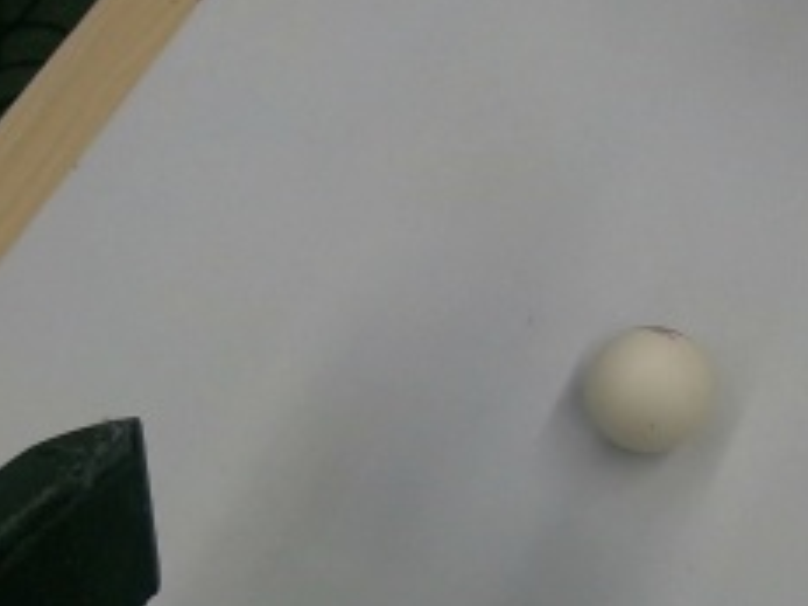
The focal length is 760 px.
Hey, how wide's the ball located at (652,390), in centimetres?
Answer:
4.1 cm
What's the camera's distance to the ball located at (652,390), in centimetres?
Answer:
22.9 cm
